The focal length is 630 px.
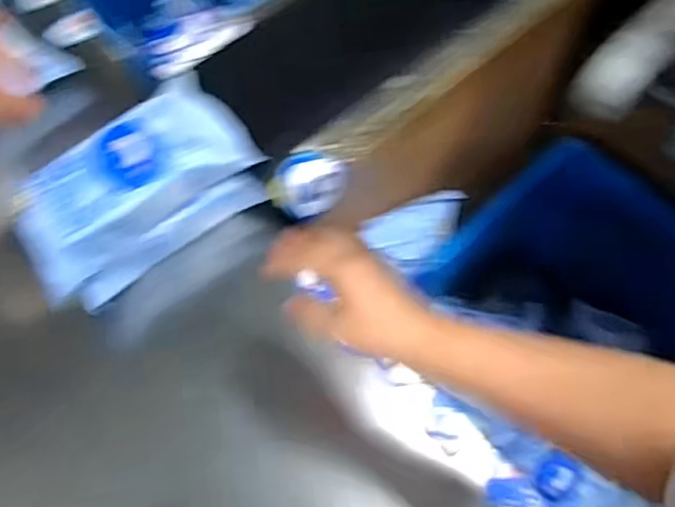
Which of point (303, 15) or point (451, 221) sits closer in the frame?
point (303, 15)

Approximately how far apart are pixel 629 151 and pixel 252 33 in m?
0.671

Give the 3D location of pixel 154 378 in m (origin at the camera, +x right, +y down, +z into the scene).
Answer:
(-0.210, 0.141, 0.727)

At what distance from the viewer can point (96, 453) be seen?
2.264 feet

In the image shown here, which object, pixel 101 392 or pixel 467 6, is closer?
pixel 101 392

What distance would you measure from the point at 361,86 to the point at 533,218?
0.512m

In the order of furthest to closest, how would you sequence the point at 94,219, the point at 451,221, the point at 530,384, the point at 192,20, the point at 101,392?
the point at 451,221
the point at 192,20
the point at 101,392
the point at 94,219
the point at 530,384

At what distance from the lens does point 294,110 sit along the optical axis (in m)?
0.824

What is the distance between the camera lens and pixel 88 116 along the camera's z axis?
893 millimetres

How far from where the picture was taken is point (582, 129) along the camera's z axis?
1091 millimetres

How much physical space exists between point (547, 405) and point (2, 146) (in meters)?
0.777

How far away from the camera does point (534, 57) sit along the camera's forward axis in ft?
3.483

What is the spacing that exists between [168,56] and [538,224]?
756 millimetres

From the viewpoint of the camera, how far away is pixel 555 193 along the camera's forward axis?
115.7 centimetres

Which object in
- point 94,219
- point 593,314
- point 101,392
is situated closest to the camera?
point 94,219

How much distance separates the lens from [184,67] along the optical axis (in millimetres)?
747

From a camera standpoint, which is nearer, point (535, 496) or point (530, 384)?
point (530, 384)

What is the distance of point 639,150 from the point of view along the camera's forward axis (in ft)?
3.433

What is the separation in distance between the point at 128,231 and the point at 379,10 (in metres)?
0.429

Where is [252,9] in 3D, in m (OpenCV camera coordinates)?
(-0.111, -0.319, 0.785)

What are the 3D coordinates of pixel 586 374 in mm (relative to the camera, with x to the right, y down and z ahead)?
(143, 68, 378)

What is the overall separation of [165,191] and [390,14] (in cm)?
38.3

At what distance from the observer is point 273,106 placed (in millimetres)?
813
